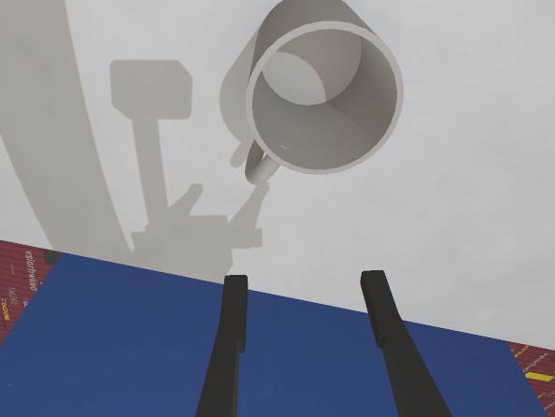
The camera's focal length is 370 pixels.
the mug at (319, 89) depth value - 0.257m
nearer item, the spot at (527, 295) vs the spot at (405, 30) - the spot at (405, 30)
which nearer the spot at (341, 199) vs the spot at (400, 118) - the spot at (400, 118)
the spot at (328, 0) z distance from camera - 0.198m
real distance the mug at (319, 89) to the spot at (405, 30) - 0.064m
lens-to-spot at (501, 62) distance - 0.251m
